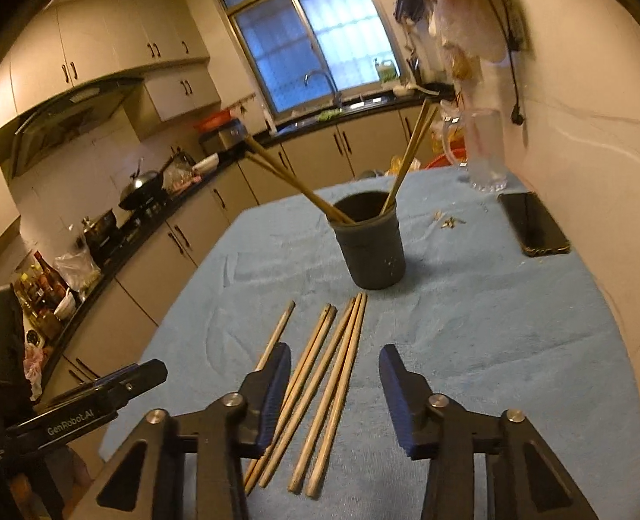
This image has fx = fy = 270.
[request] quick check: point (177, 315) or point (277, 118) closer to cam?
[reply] Should be point (177, 315).
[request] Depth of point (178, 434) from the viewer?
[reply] 6.3 centimeters, roughly.
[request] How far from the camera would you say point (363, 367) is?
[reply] That's 24.1 centimeters.
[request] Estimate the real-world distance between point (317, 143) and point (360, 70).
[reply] Best guess: 87.2 centimeters.
